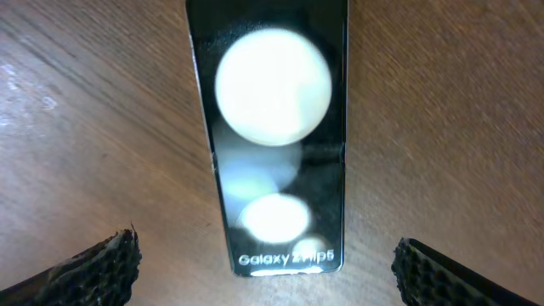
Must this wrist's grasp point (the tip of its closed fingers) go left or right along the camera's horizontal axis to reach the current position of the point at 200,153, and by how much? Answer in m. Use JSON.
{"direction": "left", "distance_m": 0.040}

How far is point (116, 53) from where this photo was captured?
0.448ft

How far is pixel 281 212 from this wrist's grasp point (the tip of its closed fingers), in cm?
6.4

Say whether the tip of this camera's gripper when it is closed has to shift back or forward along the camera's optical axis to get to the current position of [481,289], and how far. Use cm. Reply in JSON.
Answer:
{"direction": "back", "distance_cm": 3.3}

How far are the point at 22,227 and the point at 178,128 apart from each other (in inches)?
5.03

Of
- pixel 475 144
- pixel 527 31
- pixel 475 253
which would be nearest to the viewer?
pixel 527 31

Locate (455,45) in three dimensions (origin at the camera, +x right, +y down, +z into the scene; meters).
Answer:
(0.089, -0.052, 0.133)

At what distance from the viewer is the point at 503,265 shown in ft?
0.593

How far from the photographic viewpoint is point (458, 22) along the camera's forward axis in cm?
12.9

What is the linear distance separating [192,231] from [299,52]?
0.124 m

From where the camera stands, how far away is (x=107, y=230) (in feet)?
0.576

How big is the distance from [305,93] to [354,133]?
37 mm

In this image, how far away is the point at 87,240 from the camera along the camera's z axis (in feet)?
0.585

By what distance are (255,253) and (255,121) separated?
8.2 centimetres

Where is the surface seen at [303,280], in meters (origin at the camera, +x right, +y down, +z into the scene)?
(0.021, 0.087, 0.188)

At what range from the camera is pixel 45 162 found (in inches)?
6.24

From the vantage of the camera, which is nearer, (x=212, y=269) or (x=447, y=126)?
(x=447, y=126)

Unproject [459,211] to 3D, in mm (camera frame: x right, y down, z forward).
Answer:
(114, 35, 166)

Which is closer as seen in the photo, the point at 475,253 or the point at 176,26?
the point at 176,26

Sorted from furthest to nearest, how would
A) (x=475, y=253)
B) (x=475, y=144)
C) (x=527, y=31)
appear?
1. (x=475, y=253)
2. (x=475, y=144)
3. (x=527, y=31)

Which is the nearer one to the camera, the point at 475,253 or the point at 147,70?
the point at 147,70

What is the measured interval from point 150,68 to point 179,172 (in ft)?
0.191

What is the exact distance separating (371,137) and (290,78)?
2.19 inches

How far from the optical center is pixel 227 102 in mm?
136

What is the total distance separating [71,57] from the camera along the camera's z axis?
0.137m

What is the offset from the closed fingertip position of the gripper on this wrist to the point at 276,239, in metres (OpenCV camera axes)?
(0.003, 0.018, 0.070)

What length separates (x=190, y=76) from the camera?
0.140m
